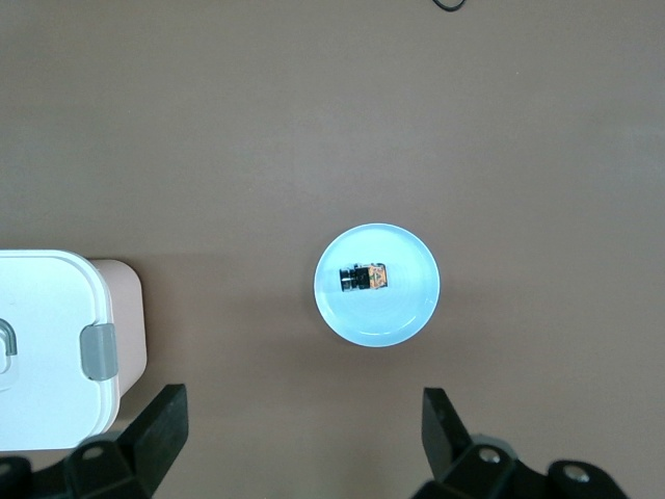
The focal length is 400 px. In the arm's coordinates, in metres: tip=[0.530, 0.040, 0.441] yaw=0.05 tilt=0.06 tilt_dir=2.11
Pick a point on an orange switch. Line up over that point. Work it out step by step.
Orange switch: pixel (363, 278)
Going straight down, the gripper lands at: (333, 272)
Offset right in the image ≈ 0.044 m
Offset up in the image ≈ -0.007 m
Image right, in the arm's axes = (cos(yaw), sin(yaw)) = (cos(0.05), sin(0.05)) = (0.999, 0.050)
Image up, in the arm's axes = (-sin(yaw), cos(yaw)) = (-0.050, 0.999)
Move = offset right × image right + offset up × image up = 0.044 × (0.999, 0.050) + (-0.007) × (-0.050, 0.999) = (0.044, -0.005) m
New position = tip + move = (0.530, 0.040) + (0.044, -0.005) = (0.574, 0.035) m
Length of the move = √(0.044² + (-0.005)²) = 0.044 m
Lined up to begin with (within 0.02 m)? 0.044 ≥ 0.02, so no
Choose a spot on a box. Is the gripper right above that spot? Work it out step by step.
Box: pixel (52, 339)
Going straight down, the gripper lands at: (333, 272)
Offset right in the image ≈ -0.321 m
Offset up in the image ≈ -0.057 m
Image right, in the arm's axes = (cos(yaw), sin(yaw)) = (cos(0.05), sin(0.05)) = (0.999, 0.050)
Image up, in the arm's axes = (-sin(yaw), cos(yaw)) = (-0.050, 0.999)
Move = offset right × image right + offset up × image up = -0.321 × (0.999, 0.050) + (-0.057) × (-0.050, 0.999) = (-0.318, -0.073) m
New position = tip + move = (0.530, 0.040) + (-0.318, -0.073) = (0.212, -0.033) m
Length of the move = √((-0.318)² + (-0.073)²) = 0.326 m
Lined up (within 0.02 m)? 0.326 ≥ 0.02, so no
